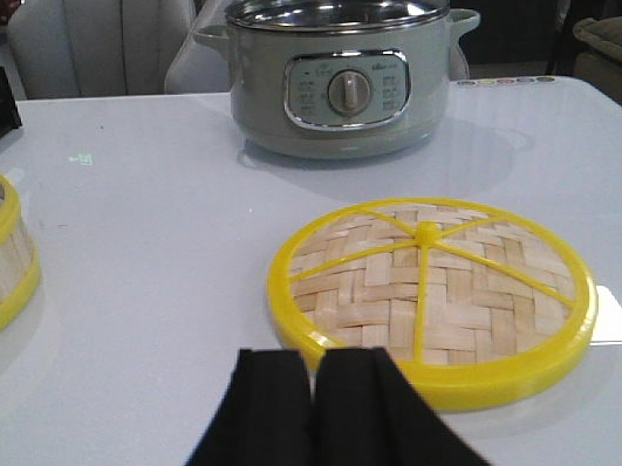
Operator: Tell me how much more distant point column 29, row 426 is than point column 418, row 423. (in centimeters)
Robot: 23 cm
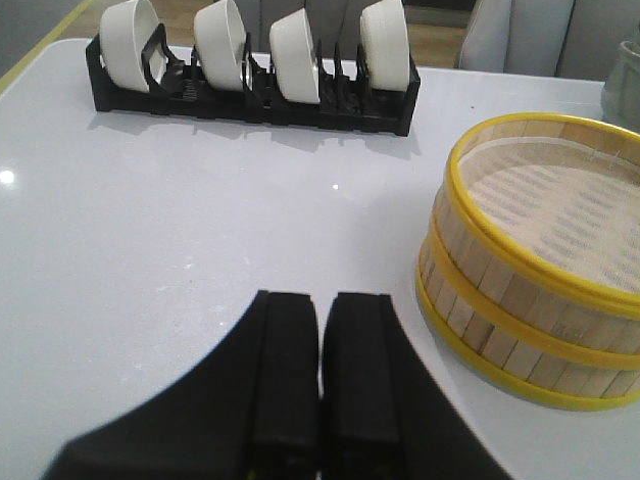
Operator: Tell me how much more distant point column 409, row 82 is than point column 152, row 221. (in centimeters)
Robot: 13 cm
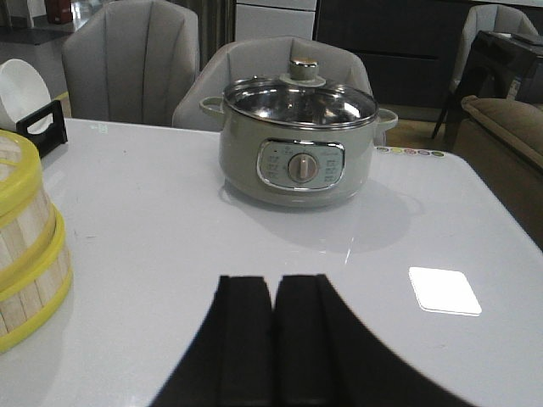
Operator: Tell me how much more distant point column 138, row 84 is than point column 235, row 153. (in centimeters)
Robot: 91 cm
